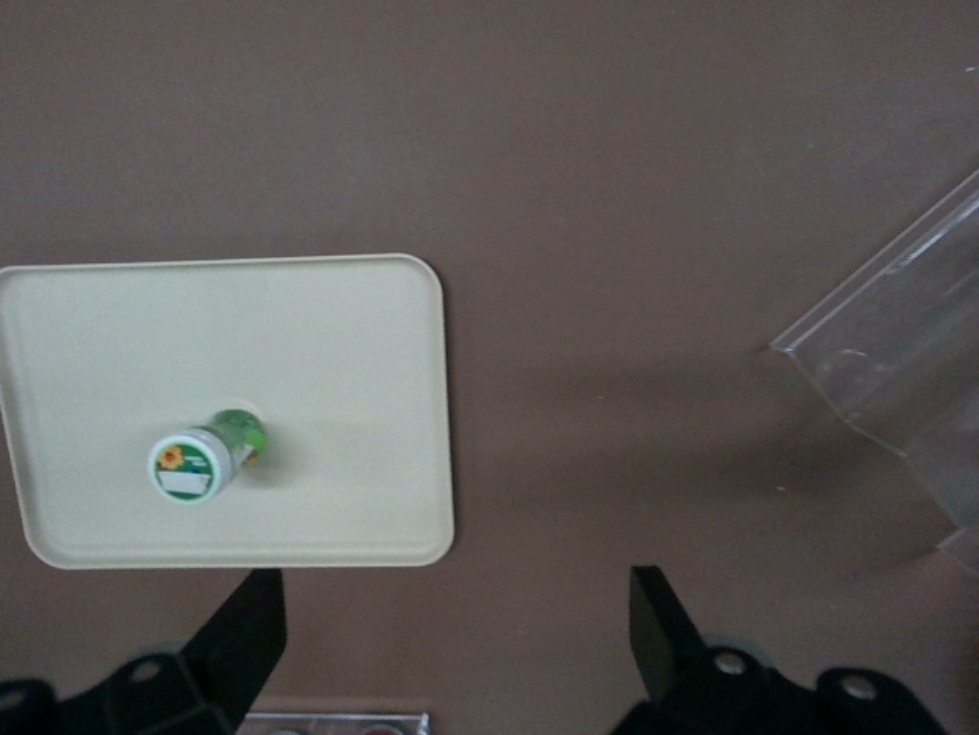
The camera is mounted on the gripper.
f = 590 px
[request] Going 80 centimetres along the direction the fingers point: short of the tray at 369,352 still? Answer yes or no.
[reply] no
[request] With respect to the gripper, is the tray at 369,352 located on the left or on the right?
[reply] left
